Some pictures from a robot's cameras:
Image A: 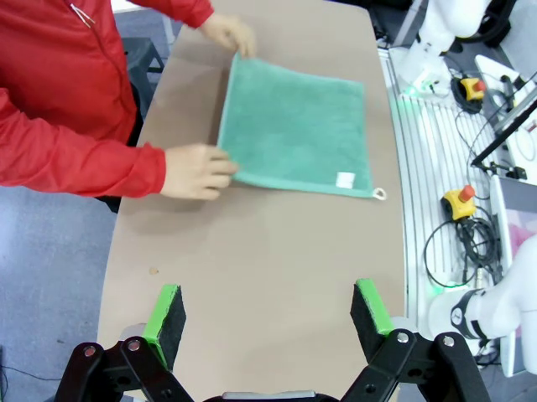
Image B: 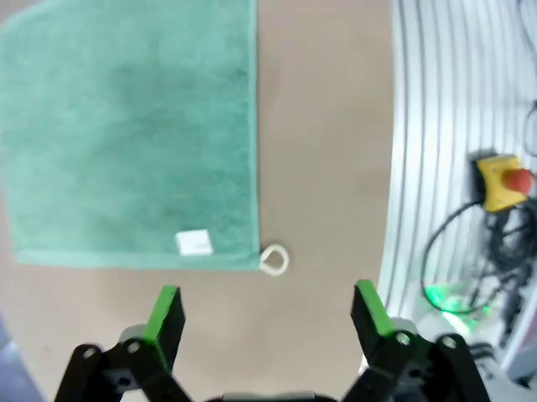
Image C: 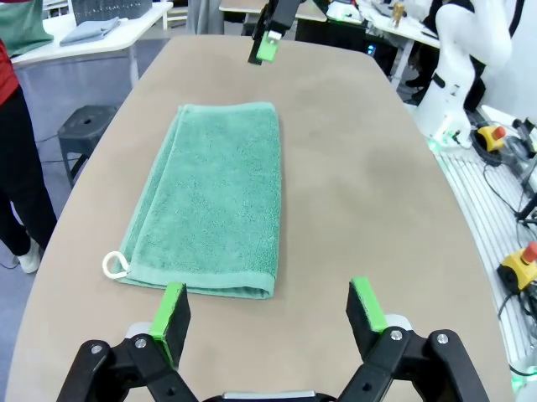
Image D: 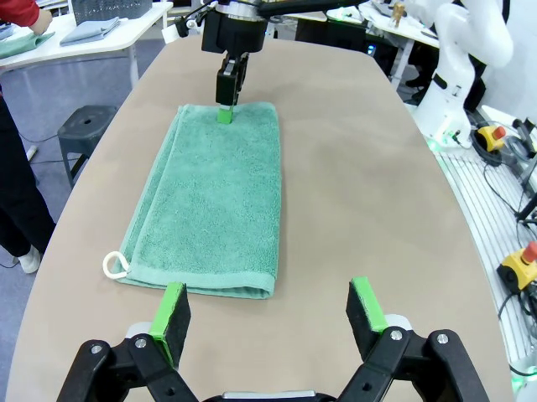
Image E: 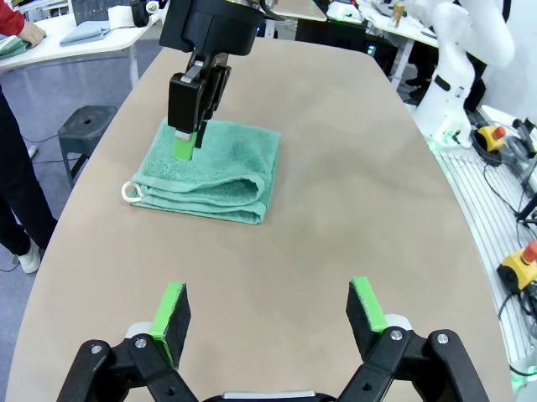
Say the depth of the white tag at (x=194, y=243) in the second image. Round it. about 31 centimeters
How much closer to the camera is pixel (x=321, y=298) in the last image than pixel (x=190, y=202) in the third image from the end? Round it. 6 centimeters
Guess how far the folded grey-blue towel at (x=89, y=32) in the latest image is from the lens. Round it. about 75 centimeters
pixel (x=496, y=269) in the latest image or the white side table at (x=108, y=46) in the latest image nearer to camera pixel (x=496, y=269) in the latest image
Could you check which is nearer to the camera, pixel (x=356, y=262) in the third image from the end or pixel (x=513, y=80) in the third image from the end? pixel (x=356, y=262) in the third image from the end
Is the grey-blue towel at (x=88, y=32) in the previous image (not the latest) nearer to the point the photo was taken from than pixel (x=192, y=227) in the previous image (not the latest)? no
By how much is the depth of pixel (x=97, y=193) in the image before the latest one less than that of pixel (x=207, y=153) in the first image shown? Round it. 12 centimeters
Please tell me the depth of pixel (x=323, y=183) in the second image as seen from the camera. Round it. about 30 centimeters
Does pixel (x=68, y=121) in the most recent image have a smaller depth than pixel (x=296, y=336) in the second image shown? no
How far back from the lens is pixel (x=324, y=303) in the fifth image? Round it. about 32 centimeters
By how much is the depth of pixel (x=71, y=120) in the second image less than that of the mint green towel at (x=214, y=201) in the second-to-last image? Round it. 11 centimeters
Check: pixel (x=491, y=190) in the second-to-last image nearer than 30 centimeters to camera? no
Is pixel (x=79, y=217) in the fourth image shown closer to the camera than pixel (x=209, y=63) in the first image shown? yes
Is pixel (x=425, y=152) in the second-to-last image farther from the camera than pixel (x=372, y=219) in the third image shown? yes
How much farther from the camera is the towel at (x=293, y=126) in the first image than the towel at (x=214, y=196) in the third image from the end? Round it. 28 centimeters
